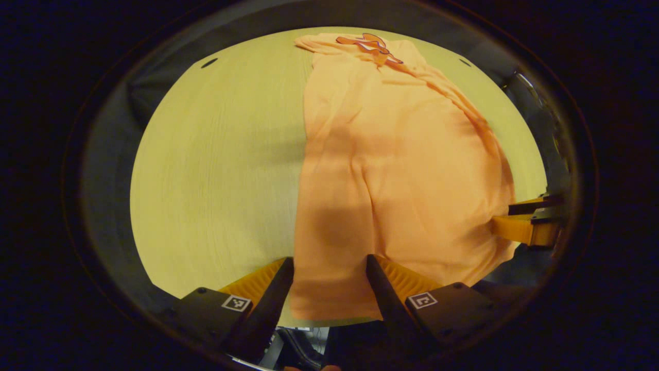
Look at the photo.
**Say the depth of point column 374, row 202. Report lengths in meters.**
Estimated at 0.15 meters.

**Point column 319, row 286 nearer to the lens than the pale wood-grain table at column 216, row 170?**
Yes.

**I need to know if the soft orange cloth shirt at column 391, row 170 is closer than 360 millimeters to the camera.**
Yes.

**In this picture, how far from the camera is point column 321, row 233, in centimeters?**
Close to 14 centimeters.

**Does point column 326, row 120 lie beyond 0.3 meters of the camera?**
No.

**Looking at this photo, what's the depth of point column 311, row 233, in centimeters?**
Roughly 14 centimeters from the viewpoint.

